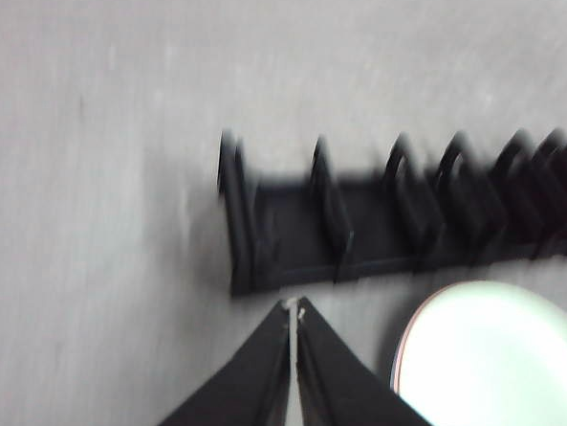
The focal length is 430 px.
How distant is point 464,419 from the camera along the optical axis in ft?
1.126

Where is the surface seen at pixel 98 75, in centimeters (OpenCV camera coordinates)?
(-20.6, -15.4, 49.1)

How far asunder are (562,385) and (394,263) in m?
0.177

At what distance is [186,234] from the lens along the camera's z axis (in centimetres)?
40.0

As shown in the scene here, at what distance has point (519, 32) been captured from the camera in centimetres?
68.3

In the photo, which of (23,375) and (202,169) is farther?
(202,169)

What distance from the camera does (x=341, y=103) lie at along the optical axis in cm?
53.1

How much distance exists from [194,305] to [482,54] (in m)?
0.553

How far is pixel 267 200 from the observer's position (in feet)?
1.388

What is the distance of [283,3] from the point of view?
2.051ft

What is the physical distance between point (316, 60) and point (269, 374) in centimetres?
54.0

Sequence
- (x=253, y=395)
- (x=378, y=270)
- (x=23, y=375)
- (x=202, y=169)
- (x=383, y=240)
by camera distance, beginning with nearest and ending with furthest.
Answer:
(x=253, y=395), (x=23, y=375), (x=378, y=270), (x=383, y=240), (x=202, y=169)

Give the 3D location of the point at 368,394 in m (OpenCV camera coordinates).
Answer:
(0.015, 0.031, 0.075)

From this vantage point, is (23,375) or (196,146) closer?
(23,375)

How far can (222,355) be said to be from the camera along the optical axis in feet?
1.141

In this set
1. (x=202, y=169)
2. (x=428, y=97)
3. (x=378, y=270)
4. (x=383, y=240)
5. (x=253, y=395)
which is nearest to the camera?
(x=253, y=395)

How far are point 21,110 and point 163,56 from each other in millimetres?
167

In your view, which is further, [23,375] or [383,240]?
[383,240]

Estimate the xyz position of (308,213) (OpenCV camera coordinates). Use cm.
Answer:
(2.4, 0.1, 42.6)

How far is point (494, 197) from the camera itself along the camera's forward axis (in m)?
0.401

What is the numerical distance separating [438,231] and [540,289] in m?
0.165

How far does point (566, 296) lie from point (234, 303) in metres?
0.328

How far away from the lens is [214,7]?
0.594 metres
